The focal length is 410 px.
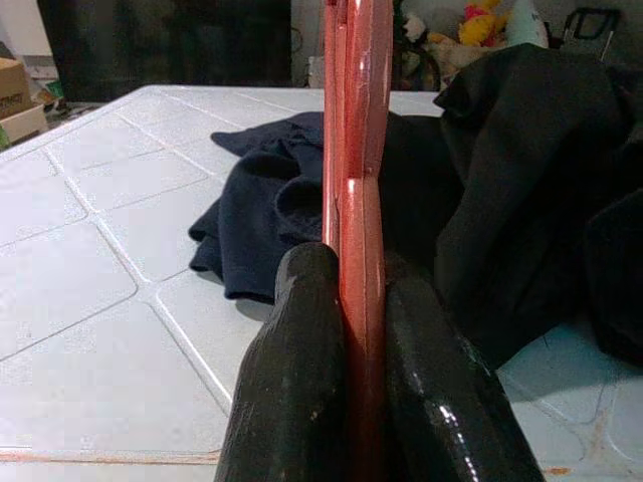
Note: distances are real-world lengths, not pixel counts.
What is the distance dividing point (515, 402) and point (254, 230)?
0.165 metres

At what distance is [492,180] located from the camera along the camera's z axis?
0.604 ft

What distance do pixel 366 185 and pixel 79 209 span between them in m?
0.319

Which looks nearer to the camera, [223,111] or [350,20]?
[350,20]

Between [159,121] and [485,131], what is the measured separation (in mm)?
491

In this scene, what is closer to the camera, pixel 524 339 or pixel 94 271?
pixel 524 339

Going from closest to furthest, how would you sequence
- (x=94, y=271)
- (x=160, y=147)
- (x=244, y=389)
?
(x=244, y=389) → (x=94, y=271) → (x=160, y=147)

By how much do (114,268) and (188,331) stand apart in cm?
8.3

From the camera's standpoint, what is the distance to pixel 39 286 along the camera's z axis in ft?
0.785

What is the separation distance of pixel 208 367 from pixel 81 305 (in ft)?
0.294

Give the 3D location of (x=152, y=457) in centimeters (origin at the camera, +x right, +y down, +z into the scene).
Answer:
(-6.5, 8.2, 15.4)

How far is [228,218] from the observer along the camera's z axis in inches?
10.23

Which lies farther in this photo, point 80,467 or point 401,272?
point 80,467

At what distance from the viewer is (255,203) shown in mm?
274

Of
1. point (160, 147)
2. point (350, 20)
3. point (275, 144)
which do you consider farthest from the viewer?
point (160, 147)

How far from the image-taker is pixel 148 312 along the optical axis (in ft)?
0.732

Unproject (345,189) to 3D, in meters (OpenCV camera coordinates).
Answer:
(0.004, -0.010, 0.086)

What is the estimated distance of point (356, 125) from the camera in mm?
85

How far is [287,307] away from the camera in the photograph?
6.6 cm

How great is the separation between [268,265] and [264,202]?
65 mm

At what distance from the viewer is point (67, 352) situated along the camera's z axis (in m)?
0.196

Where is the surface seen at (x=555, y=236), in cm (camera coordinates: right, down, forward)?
(10.8, -0.1, 19.3)

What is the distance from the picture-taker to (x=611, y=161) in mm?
185
